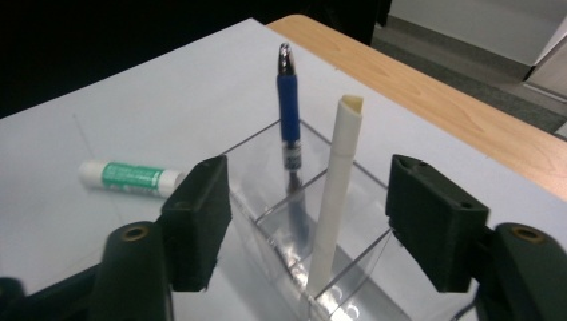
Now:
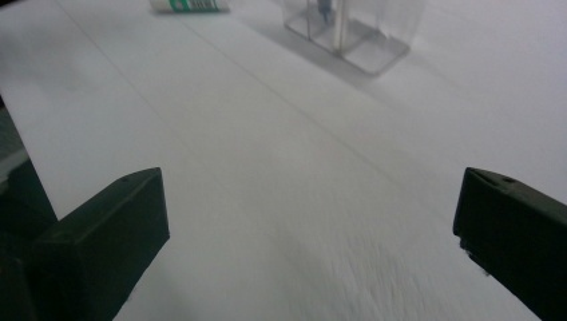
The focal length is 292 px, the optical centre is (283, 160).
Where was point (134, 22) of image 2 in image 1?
[58, 198]
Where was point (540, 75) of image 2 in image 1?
out of view
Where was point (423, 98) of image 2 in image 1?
out of view
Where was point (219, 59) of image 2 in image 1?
hidden
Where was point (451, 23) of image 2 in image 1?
hidden
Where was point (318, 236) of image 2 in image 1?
out of view
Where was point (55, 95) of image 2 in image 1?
out of view
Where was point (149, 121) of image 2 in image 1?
out of view
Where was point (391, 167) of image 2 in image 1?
out of view
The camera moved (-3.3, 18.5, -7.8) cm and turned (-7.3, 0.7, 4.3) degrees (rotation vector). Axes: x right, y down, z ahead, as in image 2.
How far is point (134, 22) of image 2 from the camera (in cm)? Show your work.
In image 1: (58, 198)
Lens distortion: small
With the camera's turn undone = (58, 198) rotated by (7.3, -0.7, -4.3) degrees = (57, 178)
Parallax in y = 178 - 22 = 156 px
Pixels from centre = 178 - 160 = 18 px
Depth = (focal length * move down - pixels from centre * move ahead) / parallax = (292 * 18.5 - 18 * (-7.8)) / 156 = (5402 - (-140.4)) / 156 = 5542.4 / 156 = 35.5 cm
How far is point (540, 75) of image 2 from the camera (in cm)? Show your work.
In image 1: out of view, so can't triangulate
Estimated depth ≈ 24.9 cm
